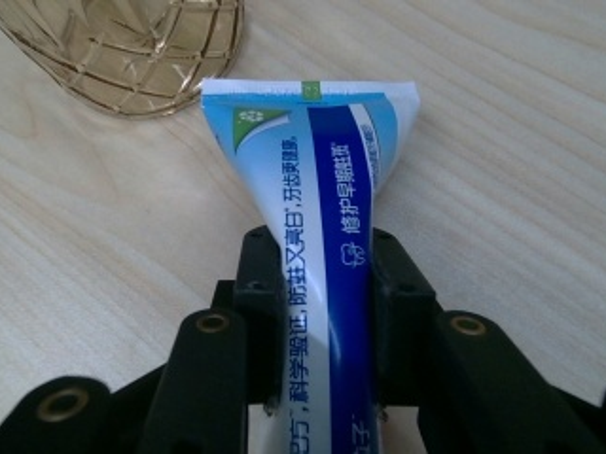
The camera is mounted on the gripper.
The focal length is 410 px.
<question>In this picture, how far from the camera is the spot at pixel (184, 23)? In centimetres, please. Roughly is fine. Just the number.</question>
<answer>11</answer>
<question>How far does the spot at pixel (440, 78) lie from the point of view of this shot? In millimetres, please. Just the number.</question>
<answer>138</answer>
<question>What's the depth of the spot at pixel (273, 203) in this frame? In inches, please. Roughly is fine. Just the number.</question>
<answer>3</answer>
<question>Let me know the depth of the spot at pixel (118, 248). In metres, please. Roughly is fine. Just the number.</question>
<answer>0.13</answer>
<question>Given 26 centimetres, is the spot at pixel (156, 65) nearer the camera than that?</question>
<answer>Yes.</answer>
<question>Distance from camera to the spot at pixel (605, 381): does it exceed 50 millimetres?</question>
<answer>Yes.</answer>
